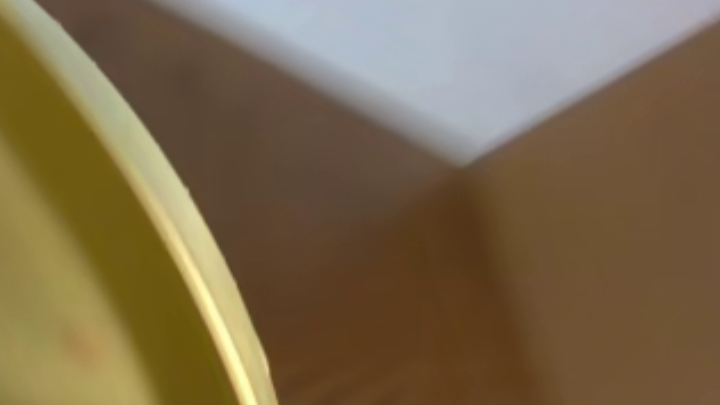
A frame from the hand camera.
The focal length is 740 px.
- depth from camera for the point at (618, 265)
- 31 in.
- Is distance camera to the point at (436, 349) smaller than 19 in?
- No.
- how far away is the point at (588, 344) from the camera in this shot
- 31 in.
